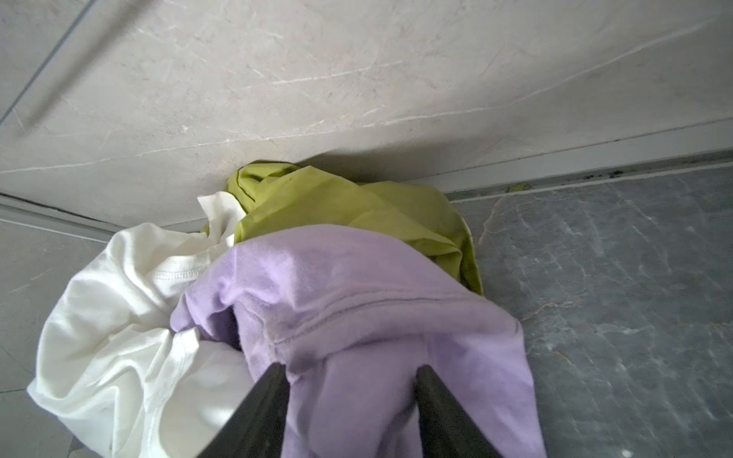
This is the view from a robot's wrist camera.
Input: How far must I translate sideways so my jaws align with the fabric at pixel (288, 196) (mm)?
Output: 46 millimetres left or so.
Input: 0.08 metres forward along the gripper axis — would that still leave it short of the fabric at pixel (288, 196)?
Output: Yes
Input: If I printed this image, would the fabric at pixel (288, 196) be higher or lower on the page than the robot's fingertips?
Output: In the image, the fabric at pixel (288, 196) appears higher than the robot's fingertips.
